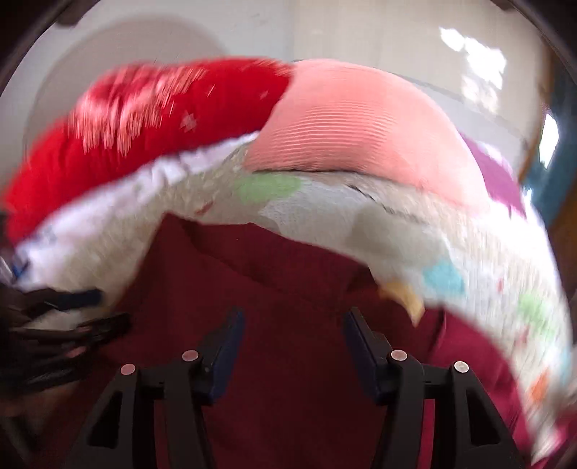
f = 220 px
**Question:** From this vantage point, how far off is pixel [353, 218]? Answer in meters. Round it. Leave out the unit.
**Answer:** 0.24

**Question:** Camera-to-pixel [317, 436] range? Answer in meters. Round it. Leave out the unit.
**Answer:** 0.10

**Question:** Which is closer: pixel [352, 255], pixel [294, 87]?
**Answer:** pixel [352, 255]

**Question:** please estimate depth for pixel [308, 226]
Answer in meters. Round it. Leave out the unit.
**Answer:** 0.24

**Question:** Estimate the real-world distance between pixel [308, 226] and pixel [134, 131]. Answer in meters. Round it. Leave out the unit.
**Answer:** 0.34

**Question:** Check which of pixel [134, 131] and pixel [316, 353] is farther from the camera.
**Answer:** pixel [134, 131]

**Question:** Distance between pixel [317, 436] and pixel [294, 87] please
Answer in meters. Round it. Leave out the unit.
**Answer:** 0.42

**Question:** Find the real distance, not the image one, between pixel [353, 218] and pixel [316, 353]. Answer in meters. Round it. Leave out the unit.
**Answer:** 0.16

